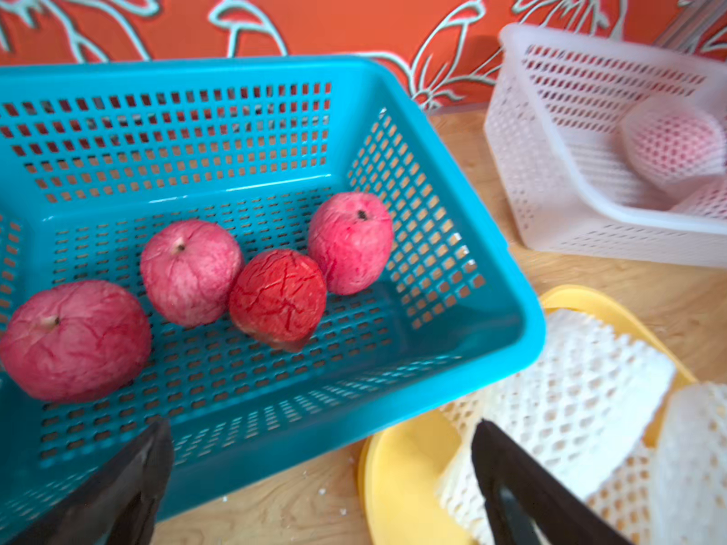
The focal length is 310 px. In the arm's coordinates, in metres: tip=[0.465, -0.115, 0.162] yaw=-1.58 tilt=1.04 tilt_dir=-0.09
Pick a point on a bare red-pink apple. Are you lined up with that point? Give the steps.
Bare red-pink apple: pixel (76, 343)
Going straight down, the gripper lands at: (310, 444)
Offset right in the picture: about -0.123 m
Offset up in the picture: about 0.047 m
Picture right, in the arm's axes = (cos(yaw), sin(yaw)) = (cos(-1.58), sin(-1.58)) = (-0.009, -1.000)
Picture up, in the arm's axes = (-sin(yaw), cos(yaw)) = (1.000, -0.009)
Move = offset right * picture right + offset up * picture up = -0.123 * (-0.009, -1.000) + 0.047 * (1.000, -0.009) = (0.048, 0.123) m
Goal = tip + move = (0.465, -0.115) + (0.048, 0.123) = (0.513, 0.008) m
Distance to move = sqrt(0.048^2 + 0.123^2) = 0.132 m
Lined up (within 0.02 m)? 0.132 >= 0.02, so no
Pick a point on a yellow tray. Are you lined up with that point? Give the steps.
Yellow tray: pixel (409, 453)
Going straight down, the gripper lands at: (310, 444)
Offset right in the picture: about 0.082 m
Offset up in the picture: about 0.001 m
Picture right, in the arm's axes = (cos(yaw), sin(yaw)) = (cos(-1.58), sin(-1.58)) = (-0.009, -1.000)
Picture up, in the arm's axes = (-sin(yaw), cos(yaw)) = (1.000, -0.009)
Move = offset right * picture right + offset up * picture up = 0.082 * (-0.009, -1.000) + 0.001 * (1.000, -0.009) = (0.000, -0.082) m
Goal = tip + move = (0.465, -0.115) + (0.000, -0.082) = (0.465, -0.197) m
Distance to move = sqrt(0.000^2 + (-0.082)^2) = 0.082 m
Lined up (within 0.02 m)? 0.082 >= 0.02, so no
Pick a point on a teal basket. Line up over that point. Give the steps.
Teal basket: pixel (42, 165)
Going straight down, the gripper lands at: (310, 444)
Offset right in the picture: about -0.207 m
Offset up in the picture: about 0.180 m
Picture right, in the arm's axes = (cos(yaw), sin(yaw)) = (cos(-1.58), sin(-1.58)) = (-0.009, -1.000)
Picture up, in the arm's axes = (-sin(yaw), cos(yaw)) = (1.000, -0.009)
Move = offset right * picture right + offset up * picture up = -0.207 * (-0.009, -1.000) + 0.180 * (1.000, -0.009) = (0.182, 0.205) m
Goal = tip + move = (0.465, -0.115) + (0.182, 0.205) = (0.647, 0.090) m
Distance to move = sqrt(0.182^2 + 0.205^2) = 0.274 m
Lined up already (within 0.02 m)? 0.274 >= 0.02, so no
